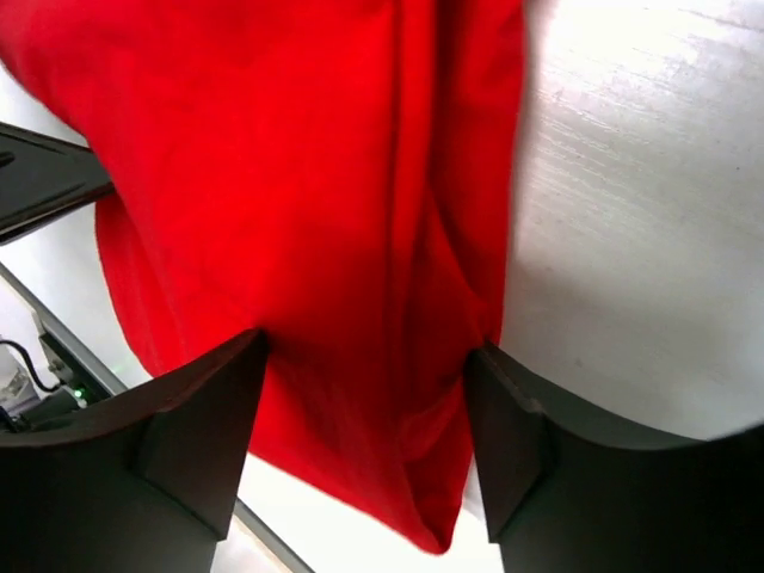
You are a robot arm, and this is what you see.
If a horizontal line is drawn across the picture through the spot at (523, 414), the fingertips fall above it.
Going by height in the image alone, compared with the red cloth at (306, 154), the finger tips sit lower.
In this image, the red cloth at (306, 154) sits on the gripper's left.
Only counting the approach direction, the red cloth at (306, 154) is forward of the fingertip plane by 1.8 cm.
